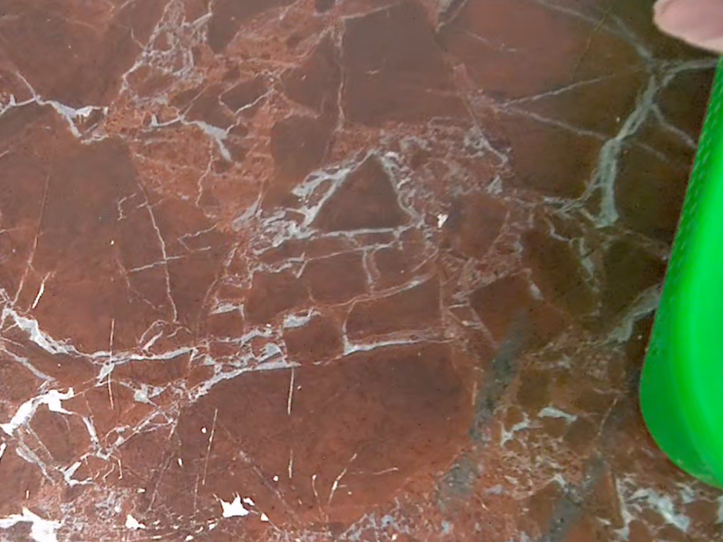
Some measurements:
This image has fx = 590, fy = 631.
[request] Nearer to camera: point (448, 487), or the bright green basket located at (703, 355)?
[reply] The bright green basket located at (703, 355)
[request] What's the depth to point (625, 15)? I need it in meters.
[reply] About 0.371 metres
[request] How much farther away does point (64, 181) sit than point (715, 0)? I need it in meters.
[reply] About 0.069 metres
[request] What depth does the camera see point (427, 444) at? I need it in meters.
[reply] About 0.289 metres
